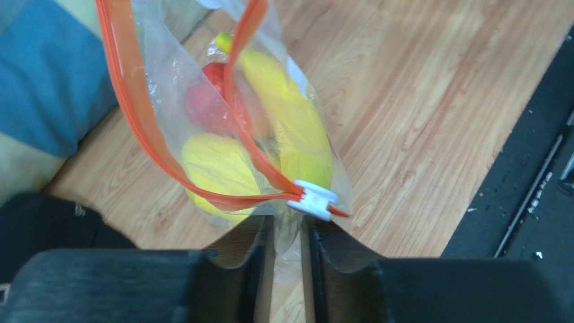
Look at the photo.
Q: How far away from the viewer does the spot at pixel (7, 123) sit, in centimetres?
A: 33.7 centimetres
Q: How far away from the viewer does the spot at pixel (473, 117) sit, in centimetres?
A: 28.3 centimetres
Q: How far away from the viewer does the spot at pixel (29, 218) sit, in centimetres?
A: 32.6 centimetres
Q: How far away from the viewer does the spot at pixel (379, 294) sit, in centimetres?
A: 3.2 centimetres
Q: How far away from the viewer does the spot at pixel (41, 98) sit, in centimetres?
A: 34.4 centimetres
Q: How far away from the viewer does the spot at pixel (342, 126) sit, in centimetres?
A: 32.0 centimetres
